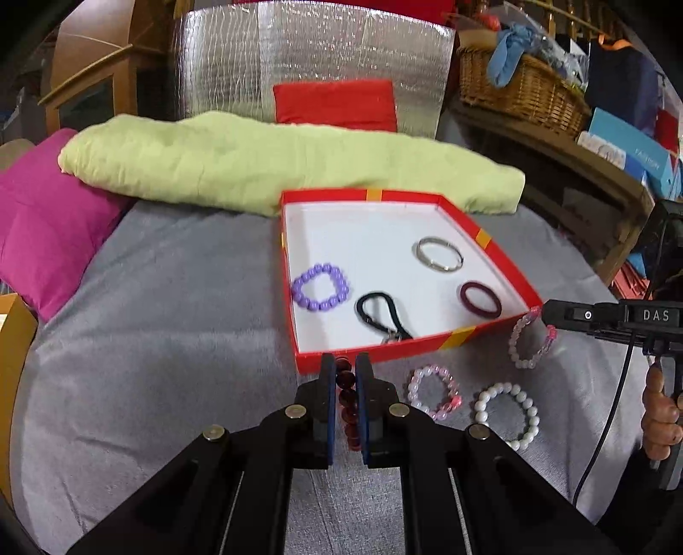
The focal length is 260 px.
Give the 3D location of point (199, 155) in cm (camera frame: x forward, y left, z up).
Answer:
(27.9, 19.1, 18.5)

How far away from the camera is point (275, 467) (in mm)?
56

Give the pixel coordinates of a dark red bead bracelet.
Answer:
(347,401)

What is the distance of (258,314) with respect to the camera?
0.756 feet

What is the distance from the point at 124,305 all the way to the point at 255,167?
0.787 feet

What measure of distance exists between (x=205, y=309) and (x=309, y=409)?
186 mm

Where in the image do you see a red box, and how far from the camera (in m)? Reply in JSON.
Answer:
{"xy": [504, 273], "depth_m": 0.286}

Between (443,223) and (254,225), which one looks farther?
(443,223)

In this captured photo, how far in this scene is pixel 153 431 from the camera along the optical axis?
13.5cm

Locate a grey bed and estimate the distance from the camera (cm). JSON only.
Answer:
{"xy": [170, 341], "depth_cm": 19.3}

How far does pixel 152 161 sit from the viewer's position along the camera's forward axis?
250 millimetres

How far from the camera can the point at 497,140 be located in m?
0.85

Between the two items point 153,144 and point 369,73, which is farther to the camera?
point 369,73

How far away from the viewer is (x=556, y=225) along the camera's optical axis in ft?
2.21

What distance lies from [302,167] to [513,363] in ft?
1.17

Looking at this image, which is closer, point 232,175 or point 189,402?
point 189,402

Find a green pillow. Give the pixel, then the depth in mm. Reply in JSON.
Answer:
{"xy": [255, 162], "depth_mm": 312}

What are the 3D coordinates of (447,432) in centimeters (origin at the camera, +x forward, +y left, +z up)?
(7.2, -3.5, -4.6)

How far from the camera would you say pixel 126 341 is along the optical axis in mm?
183

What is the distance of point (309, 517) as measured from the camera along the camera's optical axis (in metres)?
0.12

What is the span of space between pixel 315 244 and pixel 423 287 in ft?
0.44
